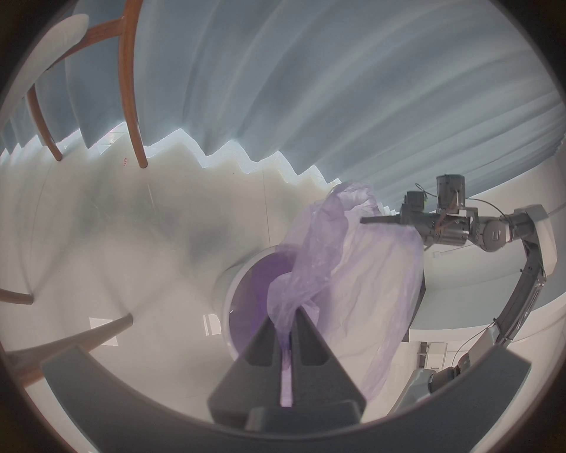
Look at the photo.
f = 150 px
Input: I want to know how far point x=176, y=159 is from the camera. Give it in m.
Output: 0.406 metres
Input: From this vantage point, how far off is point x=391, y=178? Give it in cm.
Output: 79.1 centimetres
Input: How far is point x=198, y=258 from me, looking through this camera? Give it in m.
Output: 0.381 metres
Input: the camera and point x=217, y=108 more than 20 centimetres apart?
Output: yes
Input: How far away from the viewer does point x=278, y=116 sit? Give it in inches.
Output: 14.6 inches
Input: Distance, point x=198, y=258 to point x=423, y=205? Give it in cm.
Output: 52.6 centimetres
